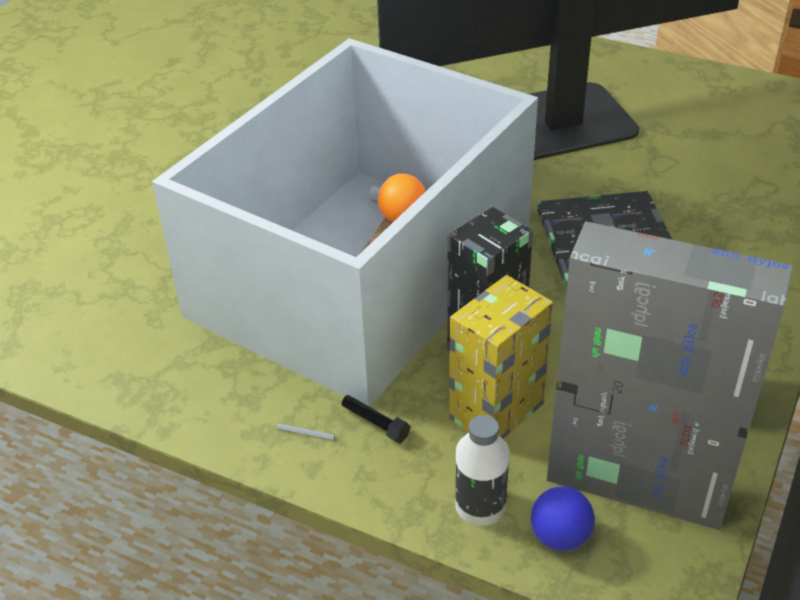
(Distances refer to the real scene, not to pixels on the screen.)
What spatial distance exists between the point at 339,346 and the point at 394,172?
43.2 centimetres

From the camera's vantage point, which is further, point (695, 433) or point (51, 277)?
point (51, 277)

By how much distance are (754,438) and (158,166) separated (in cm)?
97.1

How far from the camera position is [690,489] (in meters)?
1.133

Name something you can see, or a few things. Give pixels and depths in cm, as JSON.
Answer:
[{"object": "bolt", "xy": [378, 419], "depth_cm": 126.3}, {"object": "box", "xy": [661, 369], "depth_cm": 104.0}]

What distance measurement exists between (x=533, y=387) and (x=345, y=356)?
22.1 cm

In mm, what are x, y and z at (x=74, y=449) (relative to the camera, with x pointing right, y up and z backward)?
(-696, -320, -2316)

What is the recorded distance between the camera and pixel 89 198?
1.629 metres

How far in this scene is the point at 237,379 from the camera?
1.342m

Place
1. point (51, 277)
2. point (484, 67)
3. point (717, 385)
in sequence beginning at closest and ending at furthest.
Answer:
point (717, 385), point (51, 277), point (484, 67)

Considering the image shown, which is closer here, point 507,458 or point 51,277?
point 507,458

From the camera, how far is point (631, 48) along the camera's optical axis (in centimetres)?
191.9

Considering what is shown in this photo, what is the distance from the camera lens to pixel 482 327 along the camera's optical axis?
115.9 centimetres

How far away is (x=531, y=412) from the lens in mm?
1283

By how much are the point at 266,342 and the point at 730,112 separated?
889mm

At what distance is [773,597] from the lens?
146.9 cm

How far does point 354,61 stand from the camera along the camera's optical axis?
1525 millimetres

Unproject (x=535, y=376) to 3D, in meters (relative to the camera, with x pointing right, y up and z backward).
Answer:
(0.156, -0.088, -1.244)
